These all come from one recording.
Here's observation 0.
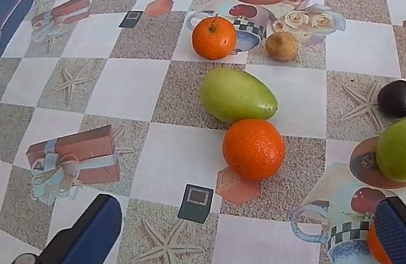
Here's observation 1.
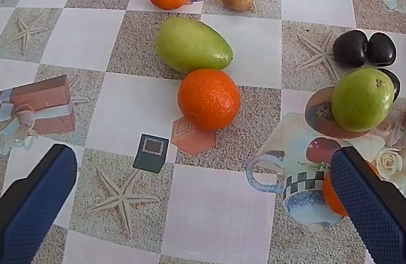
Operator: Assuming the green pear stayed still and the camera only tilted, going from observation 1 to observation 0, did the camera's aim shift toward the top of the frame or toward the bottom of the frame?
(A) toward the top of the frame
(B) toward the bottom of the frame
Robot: A
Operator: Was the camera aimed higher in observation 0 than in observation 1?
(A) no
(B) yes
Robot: B
